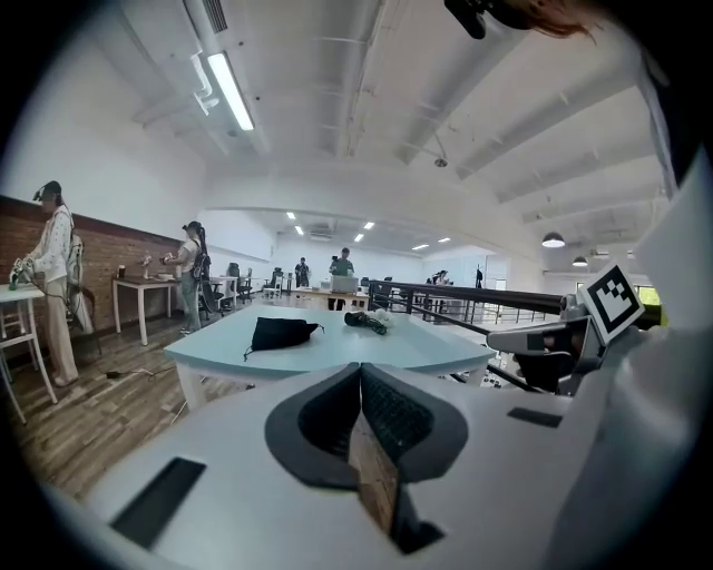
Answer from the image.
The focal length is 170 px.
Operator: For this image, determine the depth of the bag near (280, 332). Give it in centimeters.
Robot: 58.7 cm
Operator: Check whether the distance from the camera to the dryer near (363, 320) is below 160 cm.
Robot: Yes
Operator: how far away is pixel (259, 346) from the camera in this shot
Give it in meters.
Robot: 0.462 m
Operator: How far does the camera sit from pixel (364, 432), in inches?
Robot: 35.4 in
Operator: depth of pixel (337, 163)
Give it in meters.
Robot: 2.790 m
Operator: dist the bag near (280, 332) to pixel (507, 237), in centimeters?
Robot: 568.9 cm
